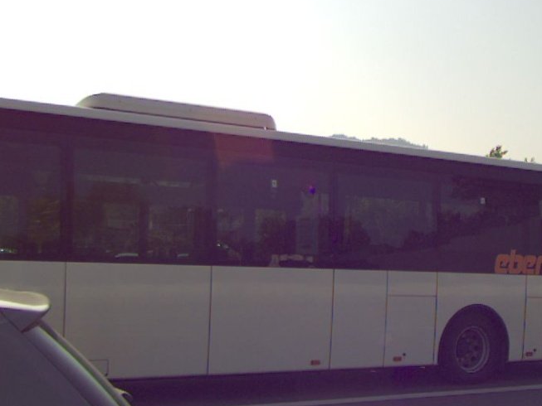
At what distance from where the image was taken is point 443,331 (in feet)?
34.1

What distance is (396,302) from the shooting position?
32.8 ft

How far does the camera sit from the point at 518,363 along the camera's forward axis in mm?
12122

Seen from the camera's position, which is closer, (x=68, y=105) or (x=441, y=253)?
(x=68, y=105)

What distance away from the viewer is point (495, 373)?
35.5 ft

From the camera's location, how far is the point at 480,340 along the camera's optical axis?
10.7 meters

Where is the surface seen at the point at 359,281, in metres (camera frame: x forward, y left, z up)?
(9.79, -1.10, -0.91)

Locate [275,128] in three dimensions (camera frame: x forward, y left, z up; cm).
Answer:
(948, -8, 81)

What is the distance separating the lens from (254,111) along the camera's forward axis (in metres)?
9.49

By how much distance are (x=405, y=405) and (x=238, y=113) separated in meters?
3.65

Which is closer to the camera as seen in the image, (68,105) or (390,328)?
(68,105)

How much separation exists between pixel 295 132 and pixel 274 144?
34cm

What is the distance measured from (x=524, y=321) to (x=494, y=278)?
2.71 ft

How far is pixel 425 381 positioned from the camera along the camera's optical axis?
1005 cm

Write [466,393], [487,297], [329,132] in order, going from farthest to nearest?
[487,297] → [329,132] → [466,393]

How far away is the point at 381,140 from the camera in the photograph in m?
10.1

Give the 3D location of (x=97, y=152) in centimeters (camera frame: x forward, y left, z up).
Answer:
(1071, 216, 59)

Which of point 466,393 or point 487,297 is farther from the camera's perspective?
point 487,297

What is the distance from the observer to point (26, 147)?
10351mm

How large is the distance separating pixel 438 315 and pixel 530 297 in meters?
1.62

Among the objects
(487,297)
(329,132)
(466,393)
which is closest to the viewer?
(466,393)

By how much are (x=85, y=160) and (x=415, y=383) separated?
16.2ft

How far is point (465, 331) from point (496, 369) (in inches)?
37.4
